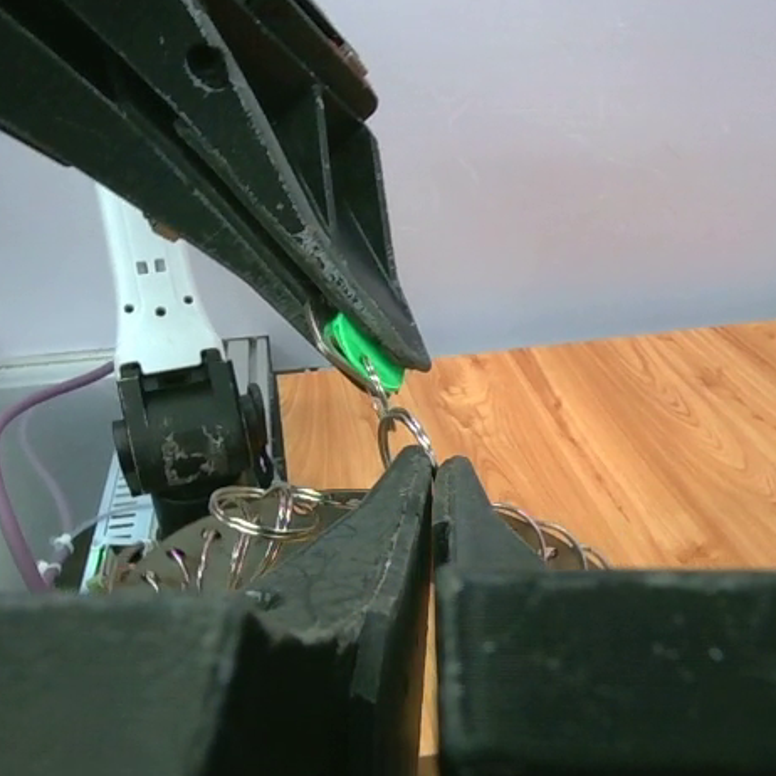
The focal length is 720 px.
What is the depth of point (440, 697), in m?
0.031
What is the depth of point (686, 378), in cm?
73.9
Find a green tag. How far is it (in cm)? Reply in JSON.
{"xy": [355, 346], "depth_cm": 16.4}
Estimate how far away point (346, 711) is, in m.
0.055
